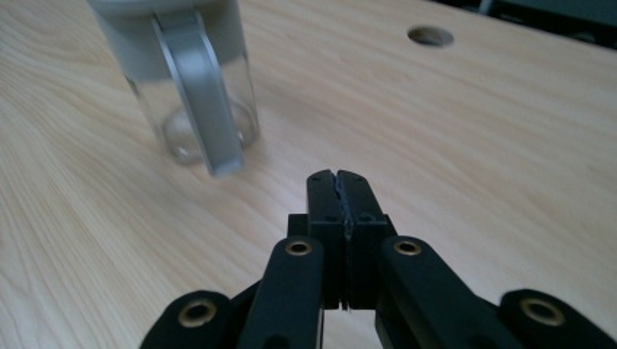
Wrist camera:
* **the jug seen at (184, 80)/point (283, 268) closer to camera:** Point (283, 268).
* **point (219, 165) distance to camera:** 18.5 centimetres.
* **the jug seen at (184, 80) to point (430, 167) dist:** 17.0 centimetres.
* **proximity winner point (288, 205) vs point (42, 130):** Point (288, 205).
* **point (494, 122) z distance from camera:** 25.7 centimetres.
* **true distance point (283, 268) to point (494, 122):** 25.7 centimetres.
